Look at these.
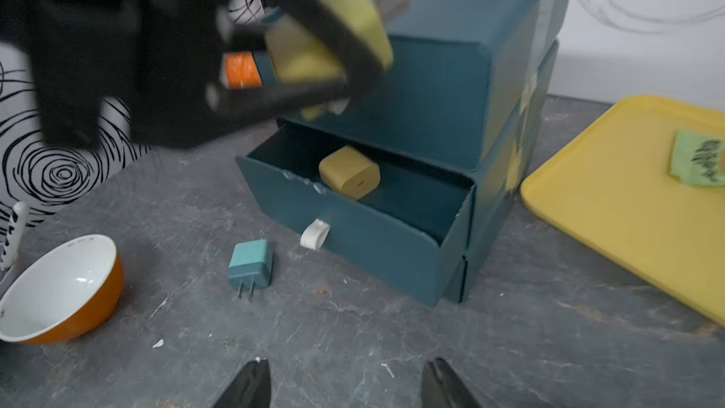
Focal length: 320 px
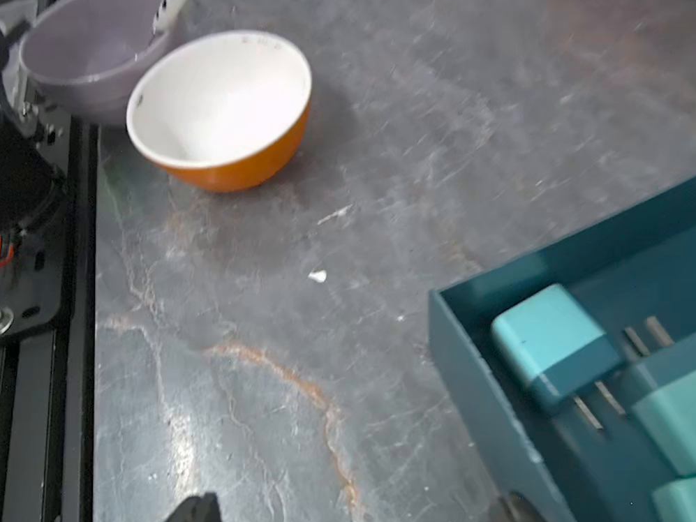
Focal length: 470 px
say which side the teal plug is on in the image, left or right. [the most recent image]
right
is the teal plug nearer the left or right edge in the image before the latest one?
left
